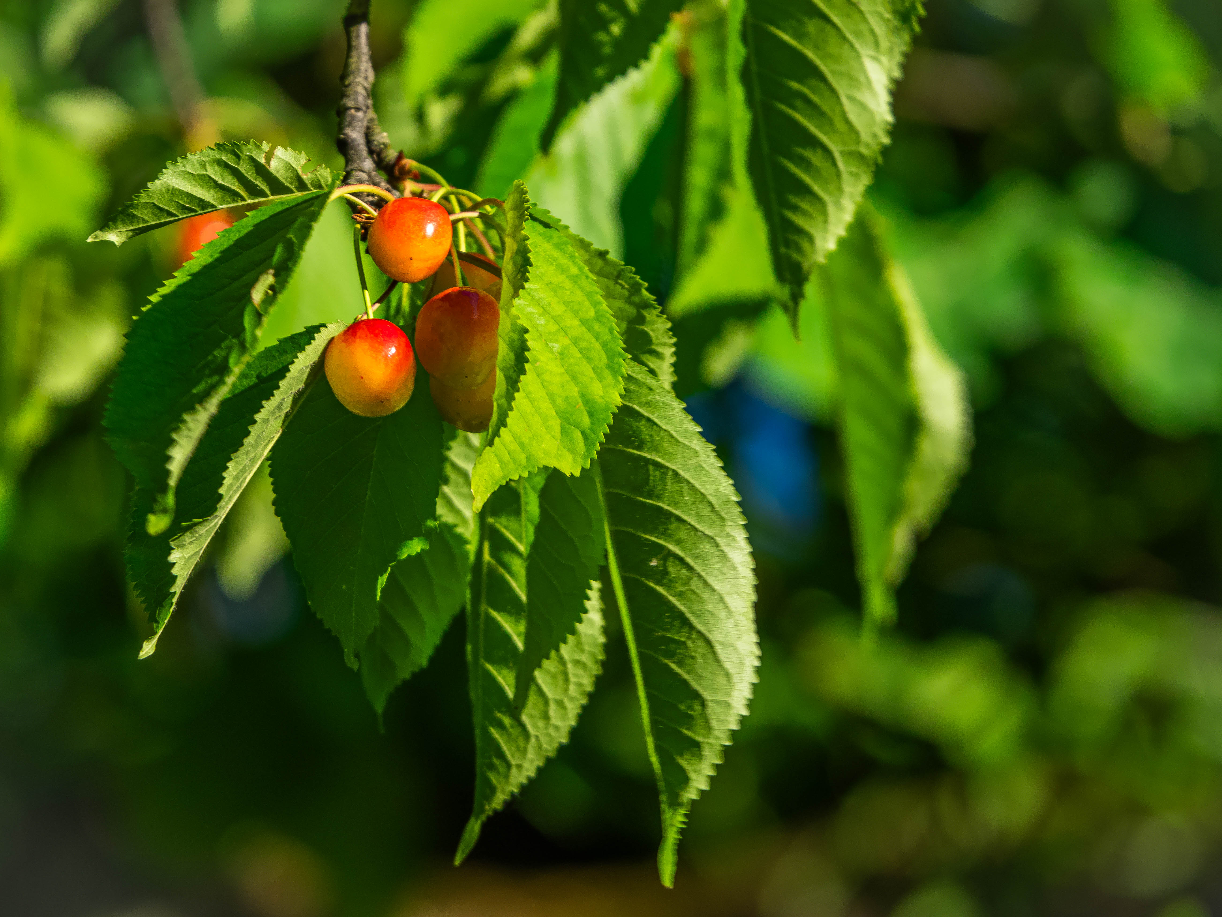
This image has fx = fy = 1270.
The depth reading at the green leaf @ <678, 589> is 10 in.
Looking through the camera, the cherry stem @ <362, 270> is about 9 in away.
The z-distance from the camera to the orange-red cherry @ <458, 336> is 9 in.
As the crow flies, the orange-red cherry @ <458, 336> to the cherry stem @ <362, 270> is 1 in.
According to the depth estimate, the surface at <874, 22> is 11 in from the camera.
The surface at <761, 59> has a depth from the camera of 11 in.
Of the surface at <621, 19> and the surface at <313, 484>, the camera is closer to the surface at <313, 484>.
